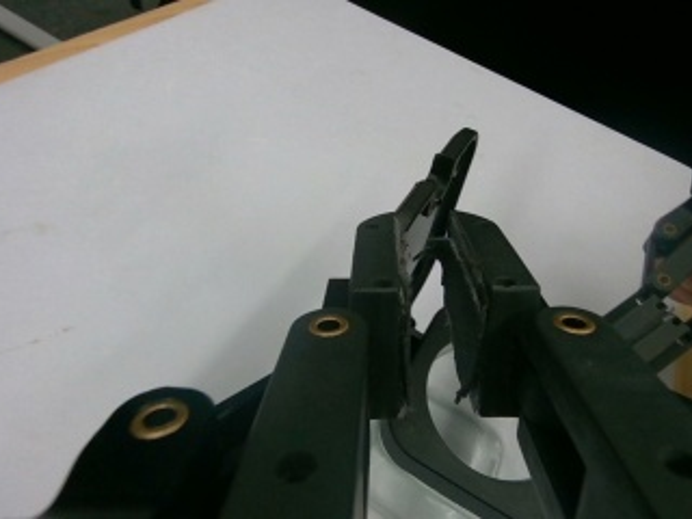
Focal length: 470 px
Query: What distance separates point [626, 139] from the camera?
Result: 48.2 cm
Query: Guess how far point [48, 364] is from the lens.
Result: 23.5 cm
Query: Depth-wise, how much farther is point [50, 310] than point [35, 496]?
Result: 5.0 cm
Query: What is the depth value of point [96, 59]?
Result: 38.9 cm
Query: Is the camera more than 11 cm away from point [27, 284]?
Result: yes
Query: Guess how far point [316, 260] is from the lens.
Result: 30.4 cm
